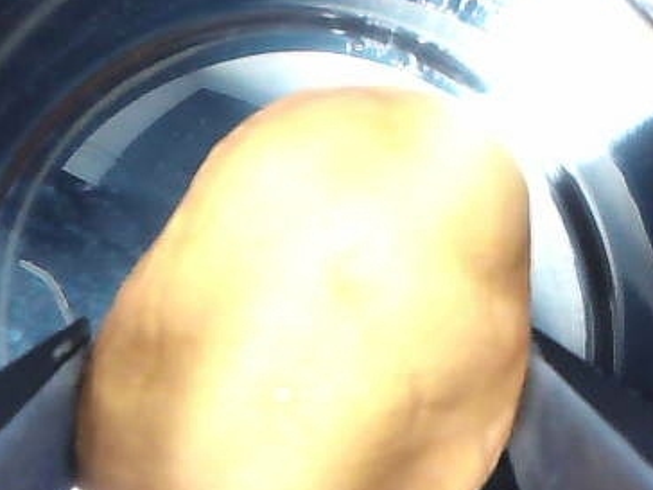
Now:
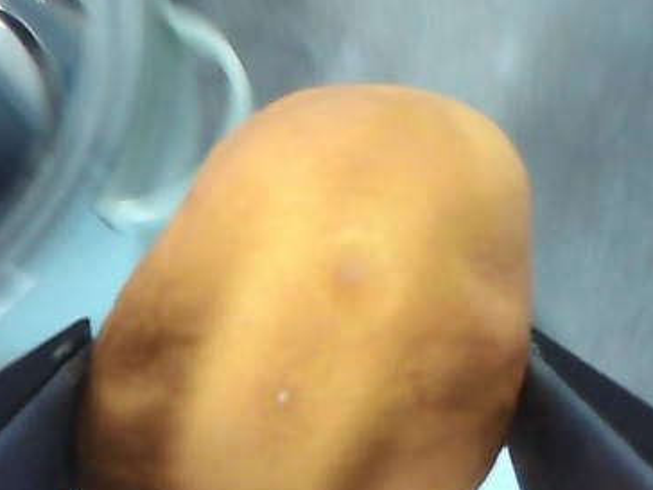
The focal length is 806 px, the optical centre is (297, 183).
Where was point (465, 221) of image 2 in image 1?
moved
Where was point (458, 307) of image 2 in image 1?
moved
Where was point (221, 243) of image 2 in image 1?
moved
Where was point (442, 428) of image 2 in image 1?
moved
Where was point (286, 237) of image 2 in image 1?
moved
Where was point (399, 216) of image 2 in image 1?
moved
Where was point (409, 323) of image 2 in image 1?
moved
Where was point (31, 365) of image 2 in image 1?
on the gripper
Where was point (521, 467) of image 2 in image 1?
on the gripper
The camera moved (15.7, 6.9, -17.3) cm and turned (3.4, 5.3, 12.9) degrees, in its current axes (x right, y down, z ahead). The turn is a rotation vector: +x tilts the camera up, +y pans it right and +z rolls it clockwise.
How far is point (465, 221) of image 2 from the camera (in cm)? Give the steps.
Match in image 1: it moved, so can't triangulate
Estimated depth ≈ 10.3 cm
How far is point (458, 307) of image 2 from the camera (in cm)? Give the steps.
Match in image 1: it moved, so can't triangulate
Estimated depth ≈ 9.8 cm
